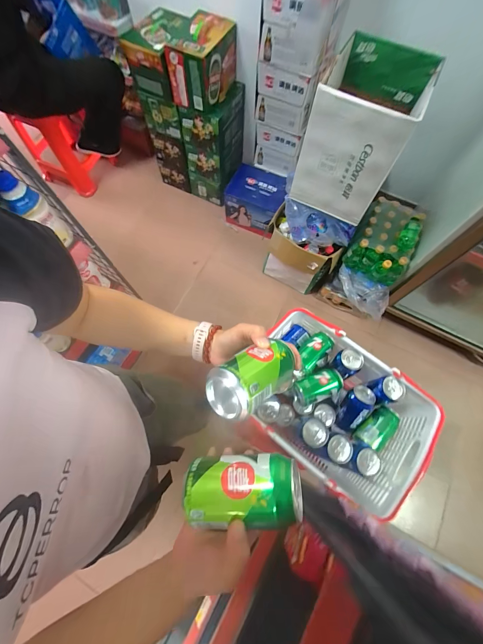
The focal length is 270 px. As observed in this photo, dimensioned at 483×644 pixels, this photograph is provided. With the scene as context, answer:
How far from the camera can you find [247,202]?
1.439m

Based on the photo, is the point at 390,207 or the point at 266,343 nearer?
the point at 266,343

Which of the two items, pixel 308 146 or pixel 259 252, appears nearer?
pixel 308 146

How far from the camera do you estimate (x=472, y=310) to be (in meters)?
1.240

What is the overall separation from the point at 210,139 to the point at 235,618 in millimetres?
1660

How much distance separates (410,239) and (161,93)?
4.278ft

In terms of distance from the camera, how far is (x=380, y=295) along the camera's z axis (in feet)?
3.981

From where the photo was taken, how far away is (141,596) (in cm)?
25.9

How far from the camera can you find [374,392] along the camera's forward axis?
2.145 ft

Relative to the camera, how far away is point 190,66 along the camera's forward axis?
1.067 meters

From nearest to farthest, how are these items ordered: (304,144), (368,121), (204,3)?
(368,121)
(304,144)
(204,3)

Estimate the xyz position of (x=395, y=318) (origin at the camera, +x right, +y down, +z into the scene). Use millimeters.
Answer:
(784, -18, 1364)

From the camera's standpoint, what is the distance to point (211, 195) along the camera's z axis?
5.398 feet

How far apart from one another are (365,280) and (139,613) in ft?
4.157

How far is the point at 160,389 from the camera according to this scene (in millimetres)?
588

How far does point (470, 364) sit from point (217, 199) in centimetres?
164.4

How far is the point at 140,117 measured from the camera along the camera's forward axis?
70.24 inches

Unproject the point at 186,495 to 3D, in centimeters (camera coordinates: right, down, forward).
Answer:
(-5.4, 16.9, 26.1)

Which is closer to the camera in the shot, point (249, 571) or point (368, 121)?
point (249, 571)

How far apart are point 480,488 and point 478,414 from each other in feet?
1.230

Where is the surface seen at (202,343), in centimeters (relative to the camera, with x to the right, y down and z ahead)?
(-5.4, 3.0, 37.7)

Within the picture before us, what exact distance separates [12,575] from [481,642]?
2.317 feet

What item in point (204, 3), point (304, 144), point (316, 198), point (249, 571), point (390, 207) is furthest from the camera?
point (204, 3)
